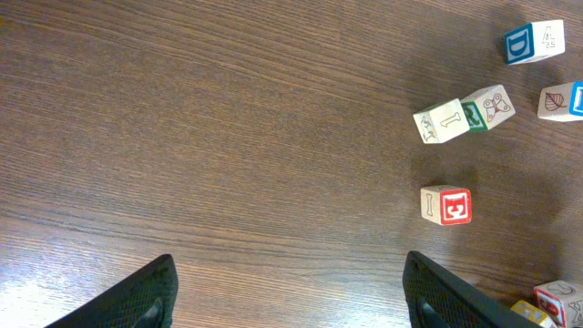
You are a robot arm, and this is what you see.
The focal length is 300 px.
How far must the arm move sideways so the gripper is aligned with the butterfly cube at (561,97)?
Right 25.3 cm.
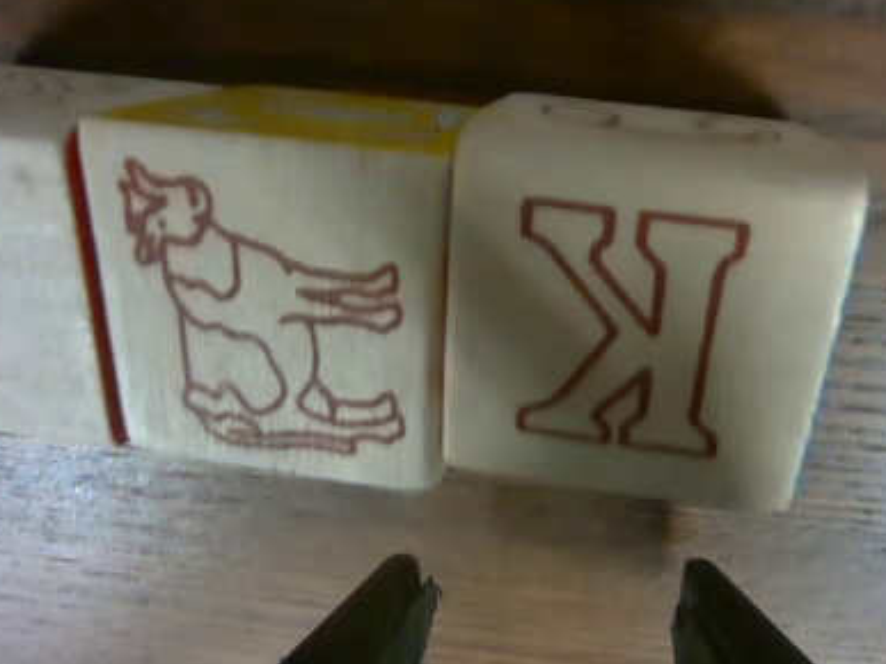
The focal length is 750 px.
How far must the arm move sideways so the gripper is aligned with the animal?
Left 2.4 cm.
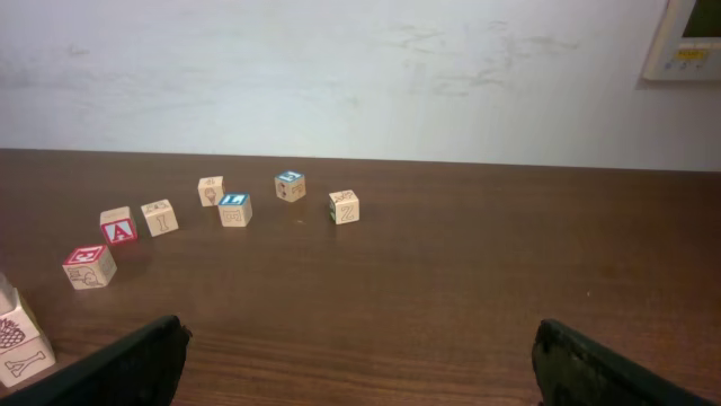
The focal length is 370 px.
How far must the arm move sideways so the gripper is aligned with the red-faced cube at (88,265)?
Left 25.7 cm.
